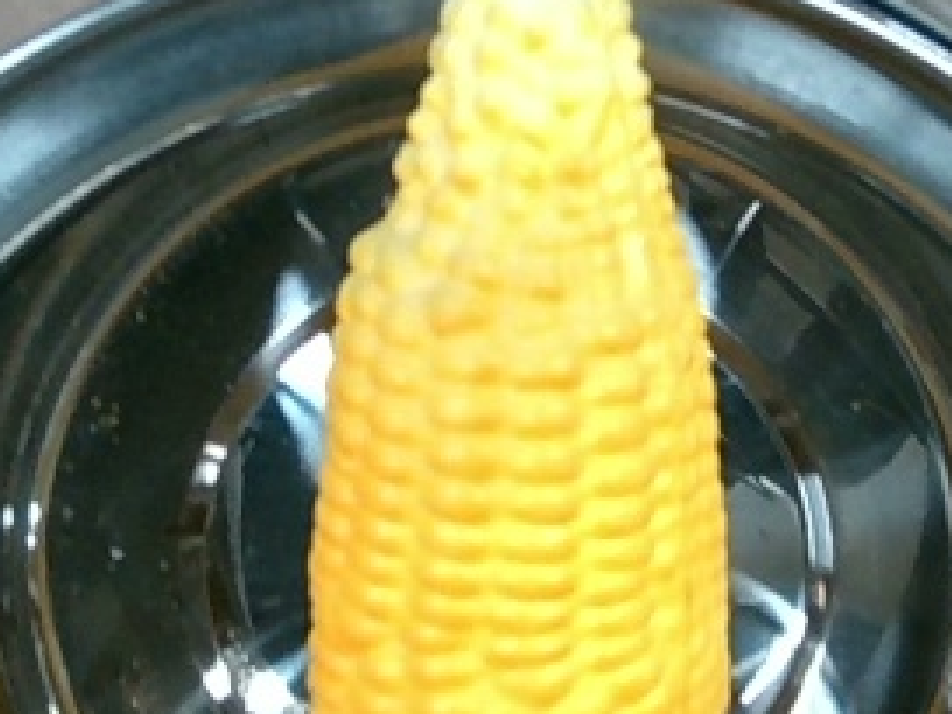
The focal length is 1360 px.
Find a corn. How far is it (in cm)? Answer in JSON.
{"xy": [519, 516], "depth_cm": 13.5}
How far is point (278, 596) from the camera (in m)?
0.276
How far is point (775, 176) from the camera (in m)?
0.205
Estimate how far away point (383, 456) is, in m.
0.137
